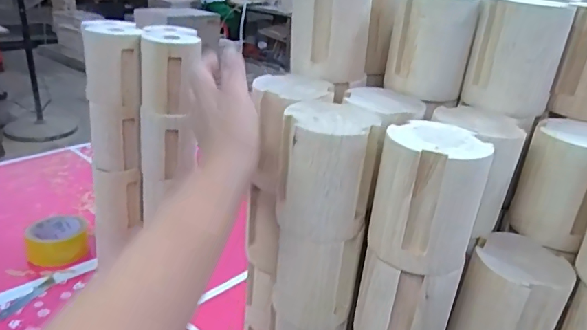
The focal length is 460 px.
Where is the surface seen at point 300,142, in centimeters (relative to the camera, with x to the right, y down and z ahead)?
(0.5, -1.7, 35.6)

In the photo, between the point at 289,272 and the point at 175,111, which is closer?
the point at 289,272

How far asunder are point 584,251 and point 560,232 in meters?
0.026

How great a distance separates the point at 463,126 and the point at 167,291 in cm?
26.7

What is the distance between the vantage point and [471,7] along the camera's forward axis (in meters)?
0.431

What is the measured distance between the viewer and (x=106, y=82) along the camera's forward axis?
2.120ft

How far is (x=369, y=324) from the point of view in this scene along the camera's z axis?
1.322 feet

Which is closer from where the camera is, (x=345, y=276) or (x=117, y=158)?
(x=345, y=276)

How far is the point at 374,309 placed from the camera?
0.393 metres

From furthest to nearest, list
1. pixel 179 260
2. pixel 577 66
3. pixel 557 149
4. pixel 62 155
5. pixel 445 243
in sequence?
pixel 62 155 → pixel 577 66 → pixel 557 149 → pixel 445 243 → pixel 179 260

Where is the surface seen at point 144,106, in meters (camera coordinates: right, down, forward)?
(-0.213, -0.083, 0.654)

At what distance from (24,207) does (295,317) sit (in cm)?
82.7

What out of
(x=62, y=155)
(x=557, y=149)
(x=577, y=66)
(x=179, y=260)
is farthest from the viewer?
(x=62, y=155)

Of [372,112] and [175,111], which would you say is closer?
[372,112]

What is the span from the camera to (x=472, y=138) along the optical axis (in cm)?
35.4

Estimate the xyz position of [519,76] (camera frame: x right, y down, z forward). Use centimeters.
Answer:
(20.4, -8.0, 41.6)

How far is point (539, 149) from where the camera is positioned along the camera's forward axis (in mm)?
408

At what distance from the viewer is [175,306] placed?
289 mm

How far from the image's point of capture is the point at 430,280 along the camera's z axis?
357 millimetres

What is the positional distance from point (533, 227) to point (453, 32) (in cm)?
19.4

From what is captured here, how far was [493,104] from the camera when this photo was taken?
0.429 metres

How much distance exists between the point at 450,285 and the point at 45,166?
1089 mm

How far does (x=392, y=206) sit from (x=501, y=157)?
112mm
